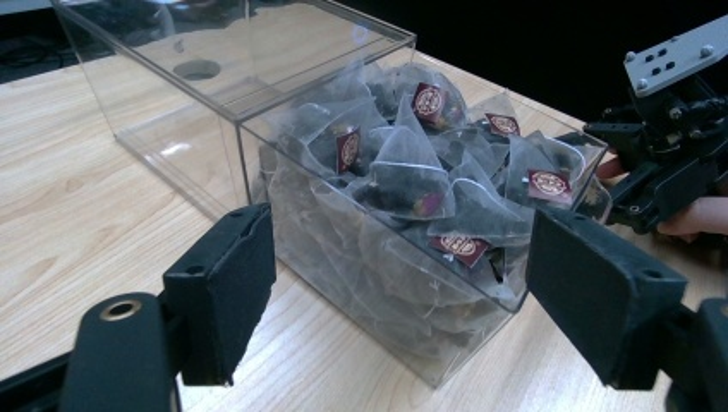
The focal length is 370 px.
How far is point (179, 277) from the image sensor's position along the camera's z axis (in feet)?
0.216

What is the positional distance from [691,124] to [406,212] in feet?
0.662

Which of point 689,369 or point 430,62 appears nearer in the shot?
point 689,369

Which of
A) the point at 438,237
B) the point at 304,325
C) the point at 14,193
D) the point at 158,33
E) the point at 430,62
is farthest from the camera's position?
the point at 430,62

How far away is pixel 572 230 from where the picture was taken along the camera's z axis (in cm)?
8.2

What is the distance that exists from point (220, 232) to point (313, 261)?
0.137 m

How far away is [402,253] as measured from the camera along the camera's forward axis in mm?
156

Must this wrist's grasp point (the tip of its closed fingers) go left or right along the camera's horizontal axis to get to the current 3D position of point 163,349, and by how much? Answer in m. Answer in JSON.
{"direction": "left", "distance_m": 0.039}

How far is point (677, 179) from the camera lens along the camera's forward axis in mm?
235

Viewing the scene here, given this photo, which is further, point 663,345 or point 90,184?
point 90,184

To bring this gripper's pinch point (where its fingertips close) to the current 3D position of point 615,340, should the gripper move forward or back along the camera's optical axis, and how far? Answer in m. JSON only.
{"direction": "back", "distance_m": 0.044}

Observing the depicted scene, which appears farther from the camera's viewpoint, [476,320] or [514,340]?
[514,340]

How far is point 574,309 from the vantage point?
8.1 centimetres

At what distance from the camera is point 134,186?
28.4 cm

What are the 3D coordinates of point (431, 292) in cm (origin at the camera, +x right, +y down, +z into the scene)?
(2.9, 3.7, 15.9)

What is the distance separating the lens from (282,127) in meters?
0.189

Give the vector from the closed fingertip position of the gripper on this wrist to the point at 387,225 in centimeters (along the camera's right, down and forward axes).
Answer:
(0.0, 0.0, 4.1)

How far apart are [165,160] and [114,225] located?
0.057 meters

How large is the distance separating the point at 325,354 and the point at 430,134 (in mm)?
140

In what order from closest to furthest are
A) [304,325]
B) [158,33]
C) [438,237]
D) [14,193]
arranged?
1. [438,237]
2. [304,325]
3. [14,193]
4. [158,33]

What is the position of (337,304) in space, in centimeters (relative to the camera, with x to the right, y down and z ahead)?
(-1.6, 6.0, 22.8)

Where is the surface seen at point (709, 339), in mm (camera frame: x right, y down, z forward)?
(52, 20, 56)

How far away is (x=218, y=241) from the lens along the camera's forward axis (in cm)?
7.9

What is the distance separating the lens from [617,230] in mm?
309

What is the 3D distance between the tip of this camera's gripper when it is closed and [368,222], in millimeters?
48

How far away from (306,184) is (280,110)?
0.136 ft
